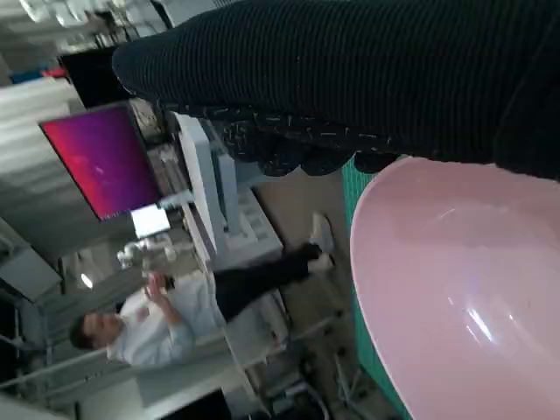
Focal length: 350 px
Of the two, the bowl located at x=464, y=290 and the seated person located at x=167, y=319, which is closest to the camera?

The bowl.

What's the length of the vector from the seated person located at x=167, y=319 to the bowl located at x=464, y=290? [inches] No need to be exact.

69 in.

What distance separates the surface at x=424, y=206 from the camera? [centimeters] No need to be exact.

20 cm.

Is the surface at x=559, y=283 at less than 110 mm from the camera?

No.

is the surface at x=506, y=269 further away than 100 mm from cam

Yes.

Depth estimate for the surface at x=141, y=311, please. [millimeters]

1831 mm.

